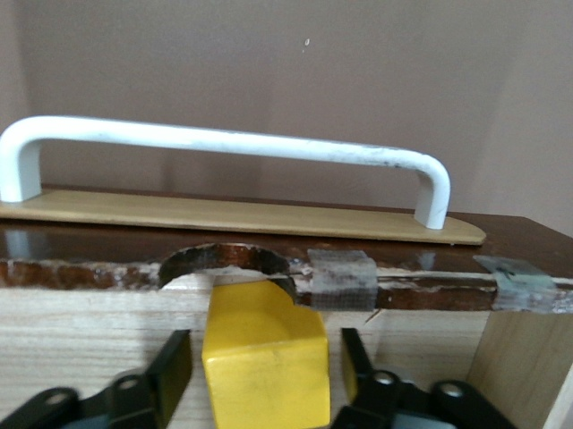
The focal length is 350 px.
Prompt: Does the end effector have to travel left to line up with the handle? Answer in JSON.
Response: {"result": true}

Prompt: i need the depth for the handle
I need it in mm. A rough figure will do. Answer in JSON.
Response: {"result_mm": 110}

